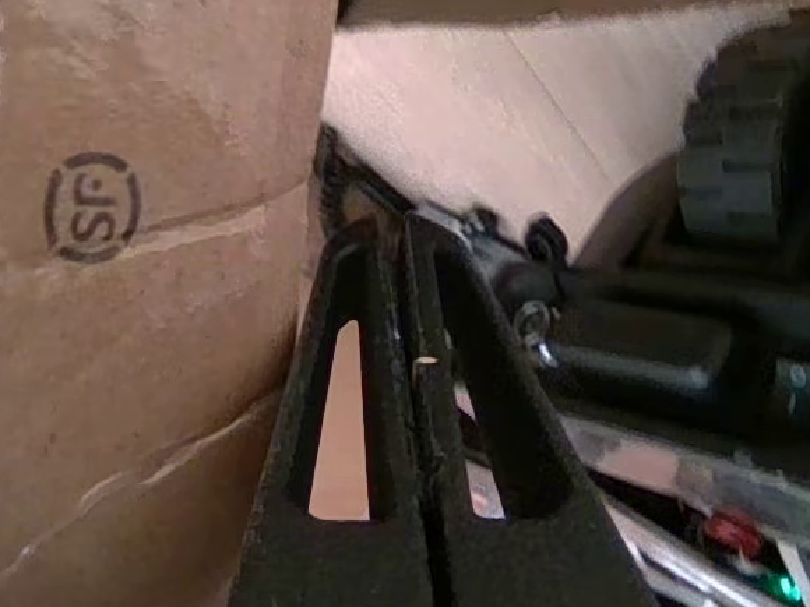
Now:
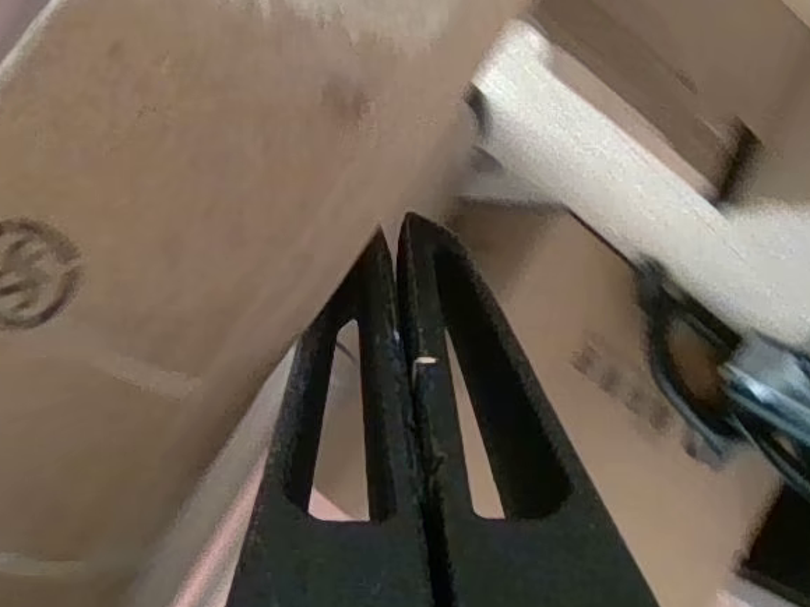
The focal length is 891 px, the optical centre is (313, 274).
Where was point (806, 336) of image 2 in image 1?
[466, 199]
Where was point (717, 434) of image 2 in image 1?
hidden
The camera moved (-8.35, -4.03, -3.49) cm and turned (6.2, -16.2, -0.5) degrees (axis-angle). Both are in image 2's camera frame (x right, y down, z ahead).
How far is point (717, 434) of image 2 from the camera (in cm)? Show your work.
In image 1: hidden, so can't triangulate
Depth ≈ 94.9 cm
